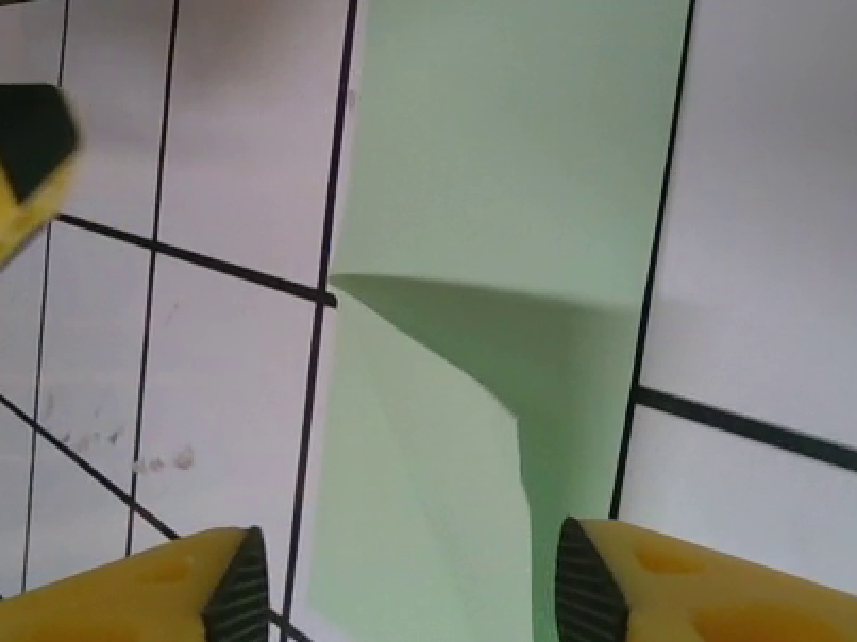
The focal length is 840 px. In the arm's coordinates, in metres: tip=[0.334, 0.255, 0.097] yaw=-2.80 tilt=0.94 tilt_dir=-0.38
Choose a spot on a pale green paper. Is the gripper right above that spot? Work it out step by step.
Pale green paper: pixel (526, 20)
Spot straight below the gripper: (750, 474)
Error right in the image ~ -0.043 m
Error up in the image ~ 0.097 m
Image right, in the arm's axes = (cos(yaw), sin(yaw)) = (cos(-2.80), sin(-2.80)) = (-0.942, -0.335)
Image up, in the arm's axes = (-sin(yaw), cos(yaw)) = (0.335, -0.942)
Move = error right * image right + error up * image up = -0.043 * (-0.942, -0.335) + 0.097 * (0.335, -0.942) = (0.073, -0.077) m
Target = tip + move = (0.334, 0.255) + (0.073, -0.077) = (0.407, 0.178) m
Length of the move = sqrt(0.073**2 + (-0.077)**2) = 0.106 m
Lined up (within 0.02 m)? 0.106 >= 0.02, so no
